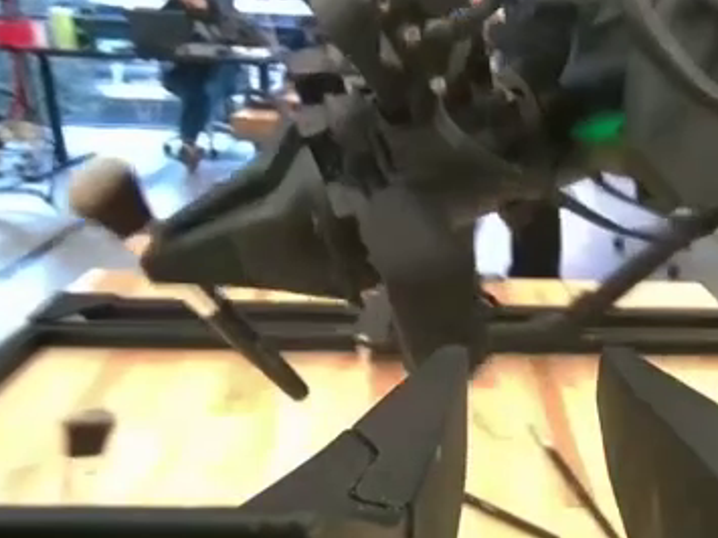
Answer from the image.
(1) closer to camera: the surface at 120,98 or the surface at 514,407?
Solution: Comparing the surface at 120,98 with the surface at 514,407, the nearer to the camera is the surface at 514,407.
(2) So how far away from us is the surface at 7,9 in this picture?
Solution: The surface at 7,9 has a depth from the camera of 419.5 cm.
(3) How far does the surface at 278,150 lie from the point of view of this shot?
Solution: The surface at 278,150 has a depth from the camera of 25.8 cm.
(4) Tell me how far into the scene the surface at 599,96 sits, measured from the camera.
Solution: The z-distance from the camera to the surface at 599,96 is 19.1 cm.
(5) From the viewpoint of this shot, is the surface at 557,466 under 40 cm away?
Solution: No.
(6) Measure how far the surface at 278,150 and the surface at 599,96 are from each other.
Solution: The surface at 278,150 and the surface at 599,96 sit about 12.3 cm from each other.
